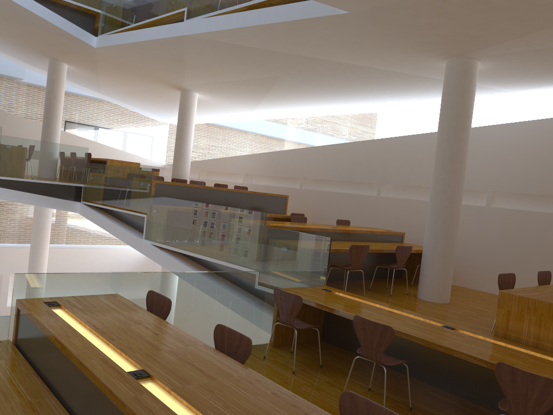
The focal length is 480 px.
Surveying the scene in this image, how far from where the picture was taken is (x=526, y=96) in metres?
7.60

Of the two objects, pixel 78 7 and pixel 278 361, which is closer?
pixel 278 361

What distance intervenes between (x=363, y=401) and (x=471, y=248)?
6455 millimetres

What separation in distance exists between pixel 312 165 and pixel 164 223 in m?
4.24

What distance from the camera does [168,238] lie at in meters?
7.69

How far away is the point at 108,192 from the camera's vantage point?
916 centimetres

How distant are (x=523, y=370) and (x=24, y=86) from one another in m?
14.1

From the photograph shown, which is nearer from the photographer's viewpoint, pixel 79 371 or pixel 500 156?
pixel 79 371

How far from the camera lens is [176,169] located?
11696 millimetres

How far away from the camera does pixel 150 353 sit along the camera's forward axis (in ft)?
8.83

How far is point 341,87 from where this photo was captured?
9.00m

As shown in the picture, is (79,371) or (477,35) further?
(477,35)

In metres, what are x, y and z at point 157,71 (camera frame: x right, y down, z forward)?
(-2.61, -2.99, 10.51)

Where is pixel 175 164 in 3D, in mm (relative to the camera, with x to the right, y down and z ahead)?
(-2477, -1064, 11717)

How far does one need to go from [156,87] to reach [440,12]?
859cm

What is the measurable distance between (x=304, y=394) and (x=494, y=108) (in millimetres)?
6192

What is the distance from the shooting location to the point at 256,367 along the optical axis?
4.32m

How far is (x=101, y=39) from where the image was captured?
9.65 metres

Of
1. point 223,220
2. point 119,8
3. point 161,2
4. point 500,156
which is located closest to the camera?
point 223,220

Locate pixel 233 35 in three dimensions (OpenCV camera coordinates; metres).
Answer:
(-0.65, -2.56, 7.13)

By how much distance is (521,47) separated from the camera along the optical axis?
18.5 ft

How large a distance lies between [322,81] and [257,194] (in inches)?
100

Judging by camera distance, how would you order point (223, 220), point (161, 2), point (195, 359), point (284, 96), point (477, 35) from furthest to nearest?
1. point (284, 96)
2. point (161, 2)
3. point (223, 220)
4. point (477, 35)
5. point (195, 359)
